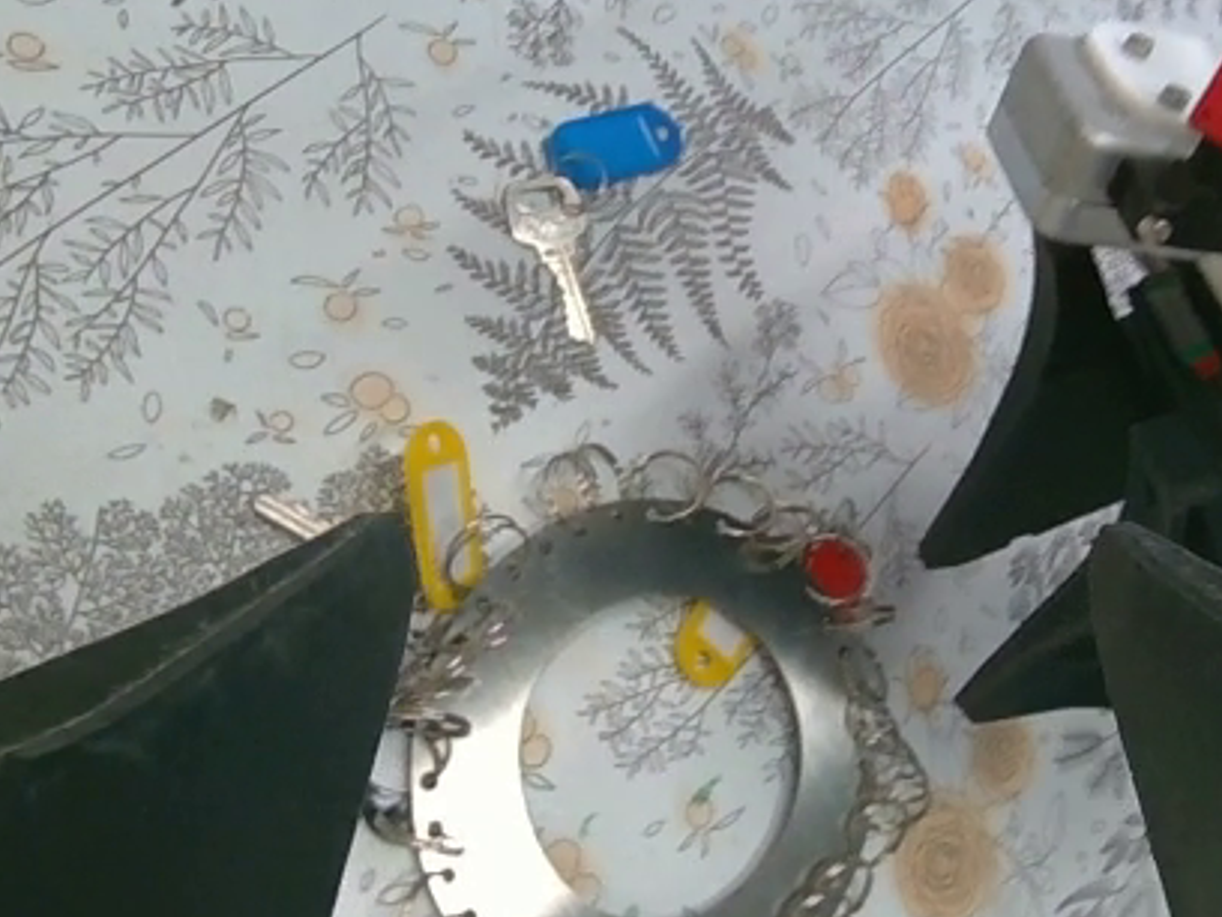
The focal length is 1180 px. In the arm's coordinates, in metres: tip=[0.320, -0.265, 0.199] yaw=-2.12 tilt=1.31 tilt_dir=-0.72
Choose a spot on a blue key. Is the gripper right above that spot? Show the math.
Blue key: at (612, 148)
Where the gripper would land: (367, 702)
Gap right in the picture ~ 0.050 m
Gap up in the picture ~ 0.171 m
Picture right, in the arm's axes = (cos(yaw), sin(yaw)) = (cos(-2.12), sin(-2.12)) = (-0.522, -0.853)
Picture up, in the arm's axes = (-sin(yaw), cos(yaw)) = (0.853, -0.522)
Move = gap right * picture right + gap up * picture up = 0.050 * (-0.522, -0.853) + 0.171 * (0.853, -0.522) = (0.120, -0.132) m
Target = tip + move = (0.320, -0.265) + (0.120, -0.132) = (0.440, -0.397) m
Length of the move = sqrt(0.120**2 + (-0.132)**2) = 0.178 m
Lined up (within 0.02 m)? 0.178 >= 0.02, so no
